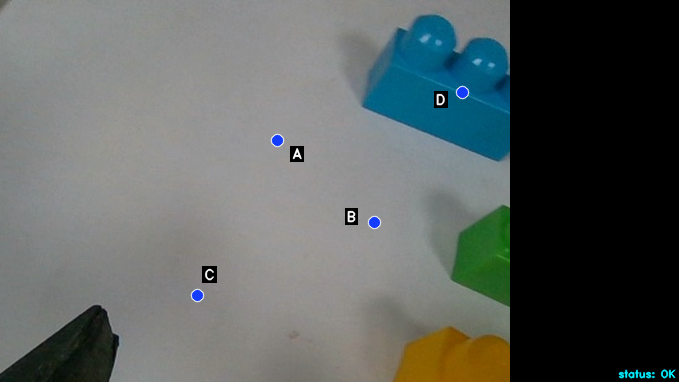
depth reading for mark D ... 27.8cm
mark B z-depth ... 26.9cm
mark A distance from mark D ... 10.3cm
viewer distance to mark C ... 22.5cm
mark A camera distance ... 28.2cm
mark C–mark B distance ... 10.4cm
